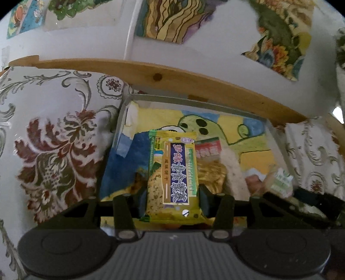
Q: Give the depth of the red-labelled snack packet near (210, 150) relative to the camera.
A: 25.1 cm
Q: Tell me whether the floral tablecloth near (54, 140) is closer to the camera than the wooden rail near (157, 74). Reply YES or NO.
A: YES
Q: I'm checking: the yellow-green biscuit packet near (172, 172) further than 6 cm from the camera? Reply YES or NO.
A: YES
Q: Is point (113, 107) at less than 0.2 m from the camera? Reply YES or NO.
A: NO
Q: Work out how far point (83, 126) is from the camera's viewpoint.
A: 20.8 cm
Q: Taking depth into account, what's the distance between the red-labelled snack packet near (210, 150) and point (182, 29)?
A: 30.2 cm
